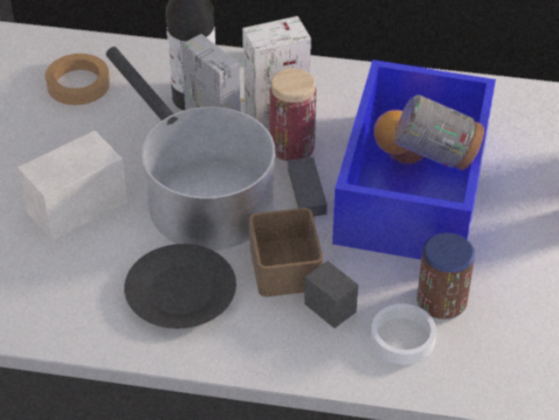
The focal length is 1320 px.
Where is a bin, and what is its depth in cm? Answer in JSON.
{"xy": [284, 250], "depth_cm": 198.9}
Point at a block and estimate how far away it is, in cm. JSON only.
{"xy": [307, 185], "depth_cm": 205.8}
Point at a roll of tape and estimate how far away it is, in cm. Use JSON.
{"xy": [407, 314], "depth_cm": 189.4}
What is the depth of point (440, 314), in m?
1.89
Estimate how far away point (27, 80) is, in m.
2.27
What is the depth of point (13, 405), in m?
2.87
